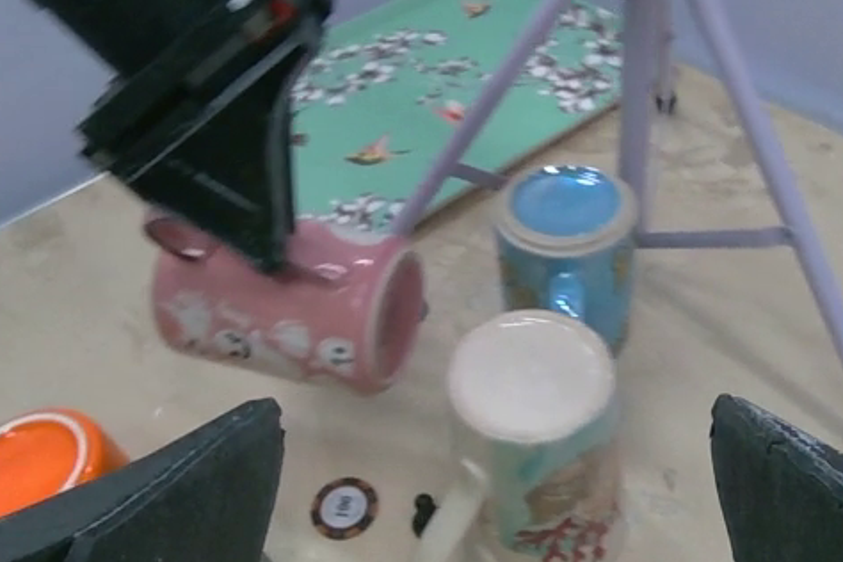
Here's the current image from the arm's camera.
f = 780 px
Question: If columns are counted from the image's right edge, is the poker chip at (345, 504)'s column number minus the orange mug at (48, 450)'s negative or positive?
1) negative 2) positive
Answer: 1) negative

Question: If the robot clears objects from left to right in the image, which does it pick first, the poker chip at (345, 504) or the orange mug?
1) the poker chip 2) the orange mug
Answer: 2) the orange mug

